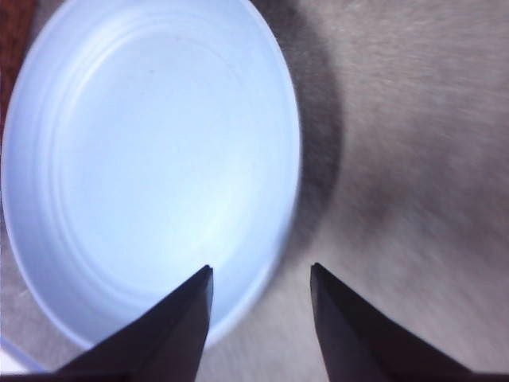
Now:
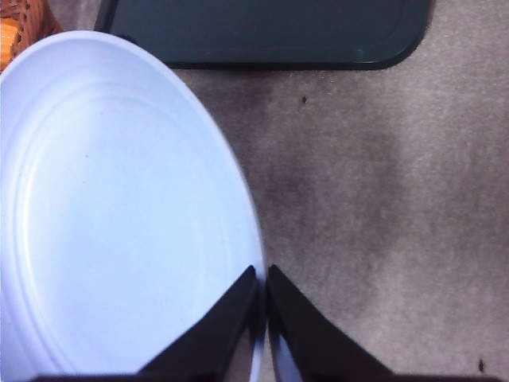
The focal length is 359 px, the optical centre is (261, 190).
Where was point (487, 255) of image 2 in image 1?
out of view
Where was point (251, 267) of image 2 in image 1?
on the gripper
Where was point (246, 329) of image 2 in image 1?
on the gripper
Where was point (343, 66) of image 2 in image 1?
out of view
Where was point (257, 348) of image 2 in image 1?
on the gripper
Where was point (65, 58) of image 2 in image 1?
out of view
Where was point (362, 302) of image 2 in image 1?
[408, 273]
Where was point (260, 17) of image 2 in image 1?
out of view
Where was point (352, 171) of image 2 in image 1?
[415, 100]
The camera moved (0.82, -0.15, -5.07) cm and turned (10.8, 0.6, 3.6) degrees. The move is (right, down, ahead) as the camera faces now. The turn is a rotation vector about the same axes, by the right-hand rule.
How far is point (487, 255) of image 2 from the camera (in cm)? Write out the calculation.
Match in image 1: out of view, so can't triangulate
Depth ≈ 17.0 cm
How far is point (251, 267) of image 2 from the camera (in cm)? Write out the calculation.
Match in image 1: it moves with the camera, so can't triangulate
Depth ≈ 12.2 cm
